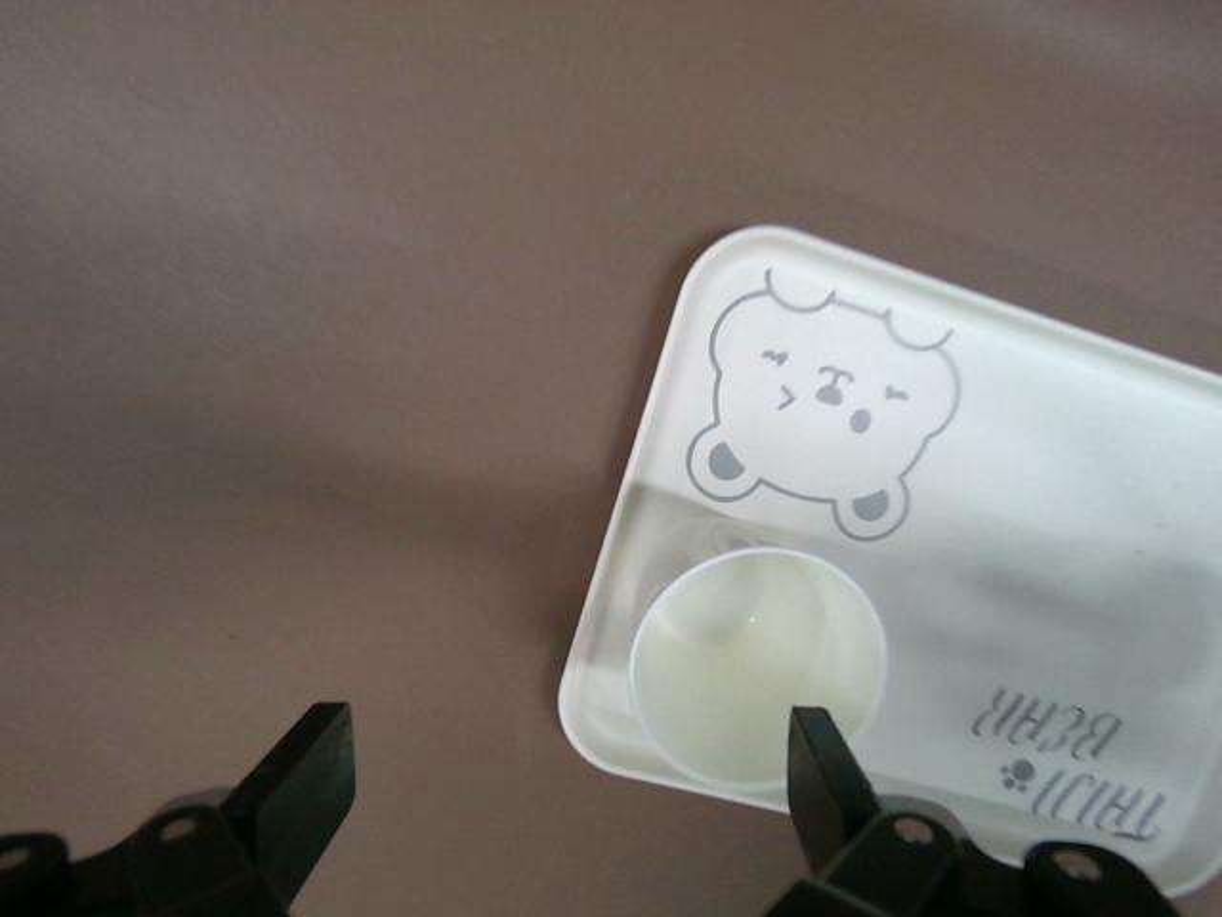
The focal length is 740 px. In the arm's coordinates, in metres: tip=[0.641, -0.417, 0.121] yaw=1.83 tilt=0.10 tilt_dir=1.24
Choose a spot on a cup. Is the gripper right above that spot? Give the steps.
Cup: at (755, 671)
Spot straight below the gripper: (563, 575)
Error right in the picture: about 0.075 m
Error up in the picture: about -0.041 m
Picture right, in the arm's axes = (cos(yaw), sin(yaw)) = (cos(1.83), sin(1.83)) = (-0.256, 0.967)
Picture up, in the arm's axes = (-sin(yaw), cos(yaw)) = (-0.967, -0.256)
Move = error right * picture right + error up * picture up = 0.075 * (-0.256, 0.967) + (-0.041) * (-0.967, -0.256) = (0.020, 0.083) m
Goal = tip + move = (0.641, -0.417) + (0.020, 0.083) = (0.661, -0.334) m
Length of the move = sqrt(0.020^2 + 0.083^2) = 0.085 m
Lined up (within 0.02 m)? 0.085 >= 0.02, so no
